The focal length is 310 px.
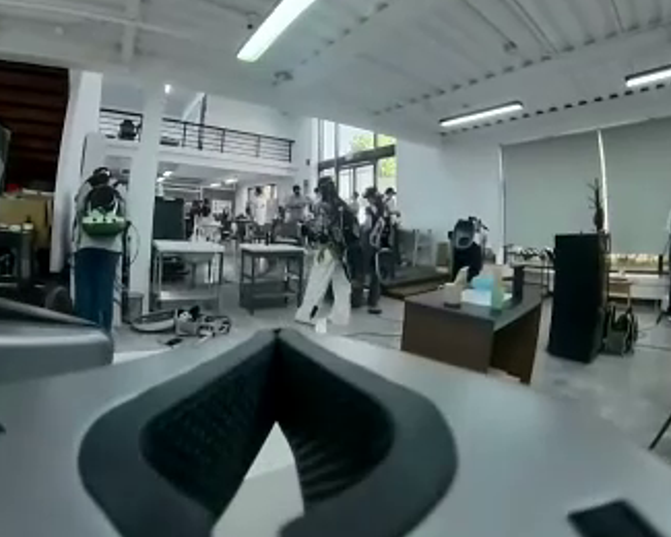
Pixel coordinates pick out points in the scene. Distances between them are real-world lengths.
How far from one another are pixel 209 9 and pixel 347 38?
124.4cm

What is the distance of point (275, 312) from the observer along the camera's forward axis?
3.635 metres

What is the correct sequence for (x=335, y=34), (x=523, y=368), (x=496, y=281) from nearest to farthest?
(x=496, y=281)
(x=523, y=368)
(x=335, y=34)

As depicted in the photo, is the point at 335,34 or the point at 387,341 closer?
the point at 335,34

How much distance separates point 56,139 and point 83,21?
1661 mm

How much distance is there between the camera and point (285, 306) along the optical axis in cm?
387.2

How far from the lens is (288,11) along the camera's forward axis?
1.510 m

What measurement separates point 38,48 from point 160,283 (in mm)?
2612

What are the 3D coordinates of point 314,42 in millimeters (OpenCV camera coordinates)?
(-130, -2059, 2355)

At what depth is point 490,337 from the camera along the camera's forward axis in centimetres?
131.3

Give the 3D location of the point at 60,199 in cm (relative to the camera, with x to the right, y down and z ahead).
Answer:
(-267.7, -50.5, 230.0)

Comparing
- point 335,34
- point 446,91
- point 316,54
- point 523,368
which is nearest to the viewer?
point 523,368

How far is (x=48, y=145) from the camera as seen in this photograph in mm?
2524

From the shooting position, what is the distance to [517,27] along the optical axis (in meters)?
2.035

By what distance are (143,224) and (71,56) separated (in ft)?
5.909

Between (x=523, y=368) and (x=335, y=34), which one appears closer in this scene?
(x=523, y=368)

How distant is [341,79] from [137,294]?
3.247 meters

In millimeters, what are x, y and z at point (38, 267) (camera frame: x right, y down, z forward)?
(-2882, 207, 2315)

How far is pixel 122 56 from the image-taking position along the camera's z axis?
6.571 ft

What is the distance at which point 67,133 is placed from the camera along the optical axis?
223.5 centimetres

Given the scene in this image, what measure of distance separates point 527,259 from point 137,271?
513.6 cm

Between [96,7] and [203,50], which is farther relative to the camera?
[203,50]

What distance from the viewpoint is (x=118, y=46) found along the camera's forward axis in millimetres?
1984
